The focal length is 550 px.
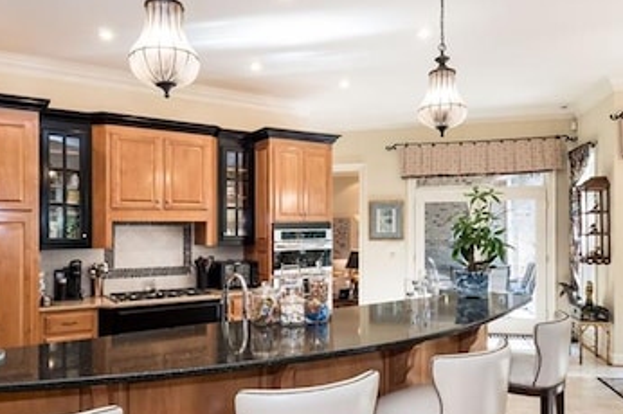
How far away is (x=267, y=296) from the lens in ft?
8.04

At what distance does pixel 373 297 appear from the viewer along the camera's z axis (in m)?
7.58

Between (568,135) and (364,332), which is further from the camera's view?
(568,135)

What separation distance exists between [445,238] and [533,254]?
45.7 inches

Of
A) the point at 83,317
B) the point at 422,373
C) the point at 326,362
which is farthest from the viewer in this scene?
the point at 83,317

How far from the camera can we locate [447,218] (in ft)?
24.6

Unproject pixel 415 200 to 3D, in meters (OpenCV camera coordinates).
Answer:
(1.44, -0.06, 7.57)

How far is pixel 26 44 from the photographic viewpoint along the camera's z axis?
15.6 feet

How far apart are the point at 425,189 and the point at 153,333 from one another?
5746 mm

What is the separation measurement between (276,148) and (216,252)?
124cm

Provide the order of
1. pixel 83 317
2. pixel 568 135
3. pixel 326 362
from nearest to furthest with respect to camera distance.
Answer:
pixel 326 362
pixel 83 317
pixel 568 135

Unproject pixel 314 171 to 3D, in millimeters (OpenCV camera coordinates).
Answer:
(36, -352, 5914)

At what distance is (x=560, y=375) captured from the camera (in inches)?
104

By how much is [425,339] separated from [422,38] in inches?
126

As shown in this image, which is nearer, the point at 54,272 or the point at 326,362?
the point at 326,362

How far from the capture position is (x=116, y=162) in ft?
16.1

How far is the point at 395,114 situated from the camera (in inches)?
290

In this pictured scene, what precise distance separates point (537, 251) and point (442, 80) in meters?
4.39

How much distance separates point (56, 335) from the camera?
434 centimetres

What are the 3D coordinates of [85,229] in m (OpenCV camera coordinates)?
(-1.97, 0.21, 4.83)

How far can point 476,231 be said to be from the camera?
328 centimetres

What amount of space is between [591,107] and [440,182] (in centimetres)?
200

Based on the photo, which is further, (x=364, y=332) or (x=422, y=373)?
(x=422, y=373)
